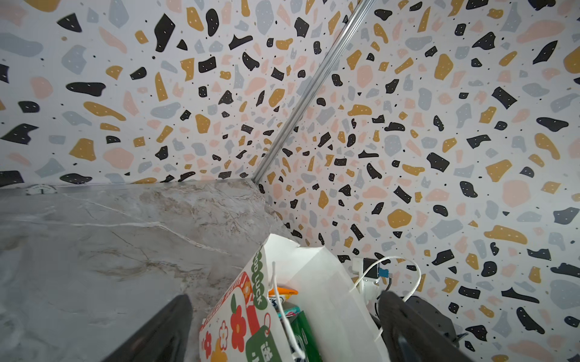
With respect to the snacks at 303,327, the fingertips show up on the left side of the frame.
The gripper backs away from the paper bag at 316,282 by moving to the left.
